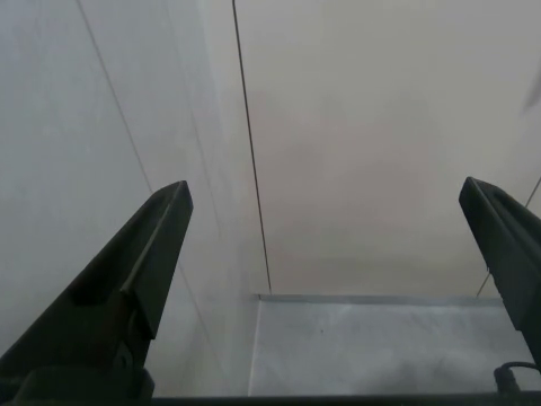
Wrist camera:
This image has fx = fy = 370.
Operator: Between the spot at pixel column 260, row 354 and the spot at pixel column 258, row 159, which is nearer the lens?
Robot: The spot at pixel column 258, row 159
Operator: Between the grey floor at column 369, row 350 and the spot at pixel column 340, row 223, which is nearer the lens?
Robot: The spot at pixel column 340, row 223
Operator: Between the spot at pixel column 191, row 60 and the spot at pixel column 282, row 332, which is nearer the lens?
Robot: The spot at pixel column 191, row 60
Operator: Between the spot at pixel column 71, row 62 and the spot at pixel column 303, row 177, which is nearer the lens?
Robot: The spot at pixel column 71, row 62
